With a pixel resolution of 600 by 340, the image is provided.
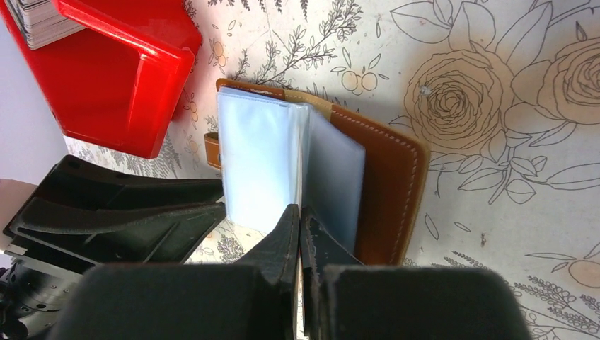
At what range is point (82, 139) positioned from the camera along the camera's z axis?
0.775 feet

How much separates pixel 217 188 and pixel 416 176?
0.558 feet

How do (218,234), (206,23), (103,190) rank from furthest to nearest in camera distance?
1. (218,234)
2. (103,190)
3. (206,23)

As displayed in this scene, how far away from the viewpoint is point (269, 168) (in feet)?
0.603

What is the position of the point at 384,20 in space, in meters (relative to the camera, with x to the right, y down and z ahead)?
(0.034, -0.064, 0.127)

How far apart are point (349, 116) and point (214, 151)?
0.114 m

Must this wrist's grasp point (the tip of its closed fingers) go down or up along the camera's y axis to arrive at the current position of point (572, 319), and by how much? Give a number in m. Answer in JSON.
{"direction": "down", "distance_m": 0.037}

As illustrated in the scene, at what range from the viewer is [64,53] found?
9.94 inches

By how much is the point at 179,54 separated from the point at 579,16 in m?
0.180

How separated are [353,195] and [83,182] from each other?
0.202 m

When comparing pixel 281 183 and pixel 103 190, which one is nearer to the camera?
pixel 281 183

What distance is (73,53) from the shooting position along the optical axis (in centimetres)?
25.6

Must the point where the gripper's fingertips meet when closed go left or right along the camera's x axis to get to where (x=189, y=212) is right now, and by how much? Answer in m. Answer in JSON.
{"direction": "left", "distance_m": 0.079}

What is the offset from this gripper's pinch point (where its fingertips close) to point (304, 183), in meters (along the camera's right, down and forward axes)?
(0.002, -0.013, 0.012)

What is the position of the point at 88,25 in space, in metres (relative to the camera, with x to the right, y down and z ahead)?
(-0.114, -0.079, 0.161)

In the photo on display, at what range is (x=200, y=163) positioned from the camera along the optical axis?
0.267m

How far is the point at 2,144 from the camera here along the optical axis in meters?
0.573

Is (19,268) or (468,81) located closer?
(468,81)

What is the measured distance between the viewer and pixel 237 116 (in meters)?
0.180

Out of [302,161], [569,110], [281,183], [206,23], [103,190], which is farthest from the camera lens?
[103,190]

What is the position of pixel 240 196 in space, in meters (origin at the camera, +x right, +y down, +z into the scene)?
(-0.042, 0.015, 0.205)

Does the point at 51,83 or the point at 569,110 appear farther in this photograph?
the point at 51,83

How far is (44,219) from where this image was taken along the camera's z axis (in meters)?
0.183

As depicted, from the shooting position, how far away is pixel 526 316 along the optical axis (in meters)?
0.126

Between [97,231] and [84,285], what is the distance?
19.4cm

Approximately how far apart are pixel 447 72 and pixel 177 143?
24.1cm

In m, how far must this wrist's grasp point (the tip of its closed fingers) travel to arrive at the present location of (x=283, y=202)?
0.041
